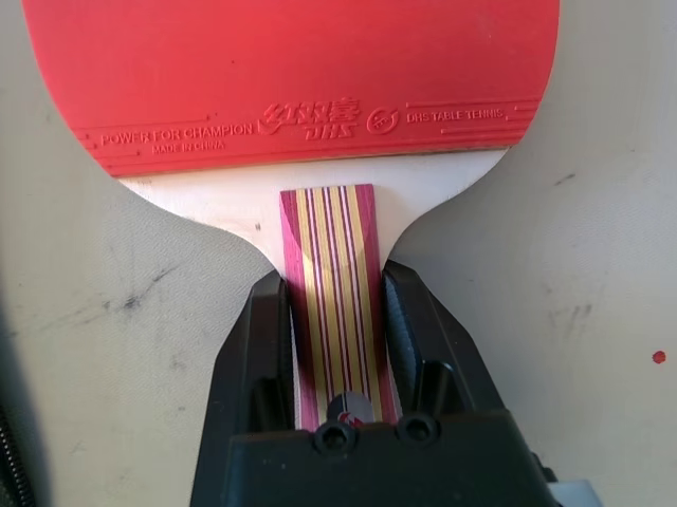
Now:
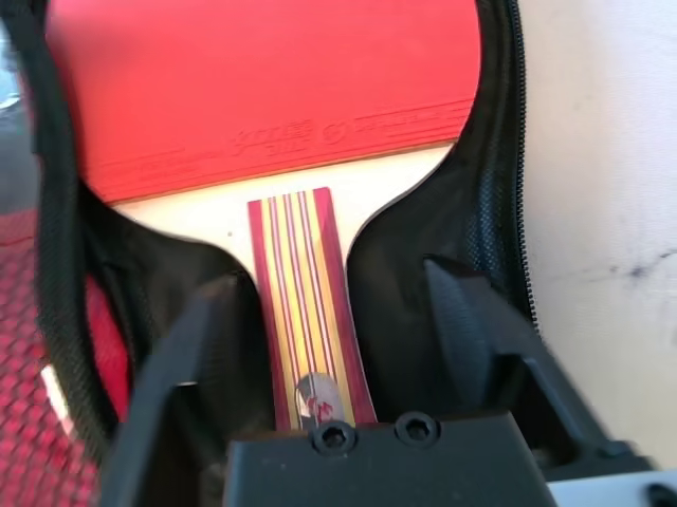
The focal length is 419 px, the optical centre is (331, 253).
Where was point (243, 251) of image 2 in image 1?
moved
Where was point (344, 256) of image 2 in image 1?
moved
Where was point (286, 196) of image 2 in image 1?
moved
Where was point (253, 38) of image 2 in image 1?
out of view
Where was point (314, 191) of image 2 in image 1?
moved
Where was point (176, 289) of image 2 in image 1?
out of view
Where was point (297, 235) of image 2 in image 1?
moved
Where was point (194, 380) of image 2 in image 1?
on the gripper
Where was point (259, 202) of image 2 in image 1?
moved
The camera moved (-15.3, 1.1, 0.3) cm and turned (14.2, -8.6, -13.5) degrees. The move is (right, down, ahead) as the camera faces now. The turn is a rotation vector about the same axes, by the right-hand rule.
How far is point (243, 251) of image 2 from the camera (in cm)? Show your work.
Same point in image 1: it moved, so can't triangulate
Depth by eye ≈ 13.2 cm
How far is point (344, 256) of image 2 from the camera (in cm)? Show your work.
Same point in image 1: it moved, so can't triangulate
Depth by eye ≈ 12.8 cm
